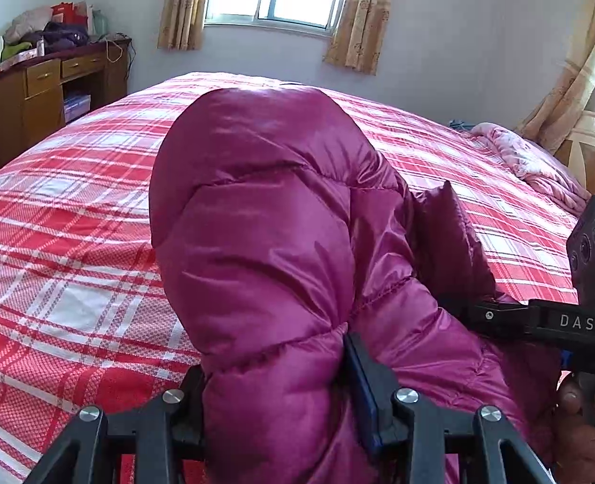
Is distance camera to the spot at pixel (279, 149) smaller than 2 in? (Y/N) N
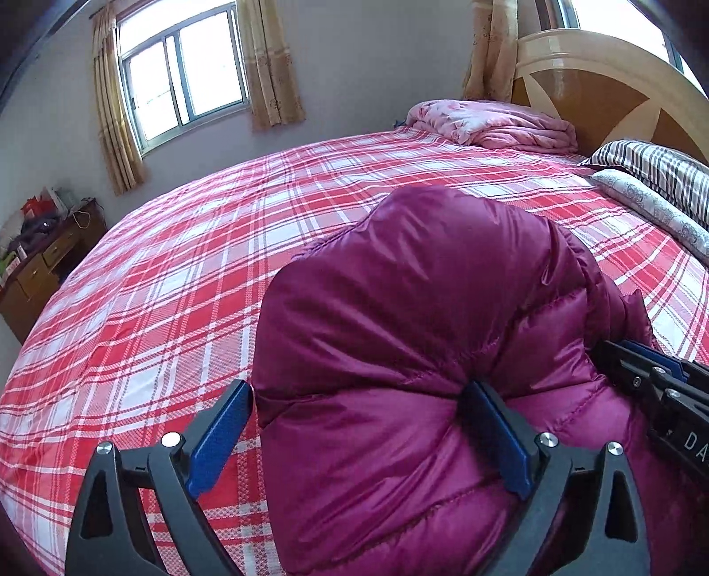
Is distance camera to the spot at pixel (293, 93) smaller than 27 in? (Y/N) N
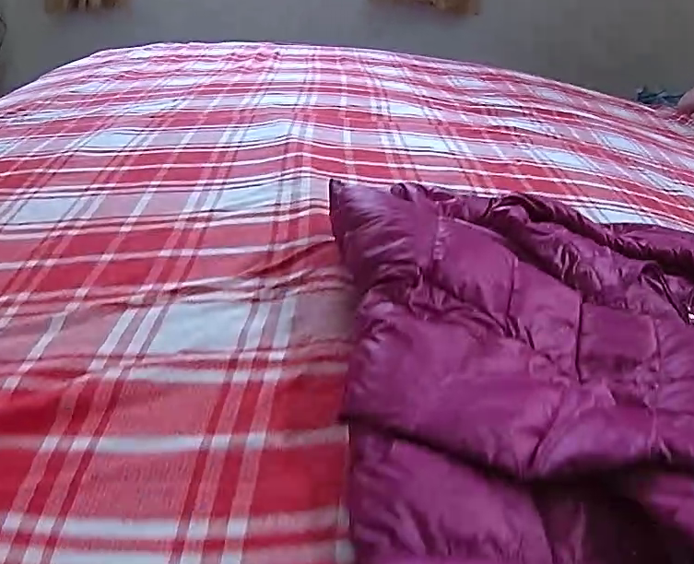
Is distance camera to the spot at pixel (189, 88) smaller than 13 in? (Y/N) N
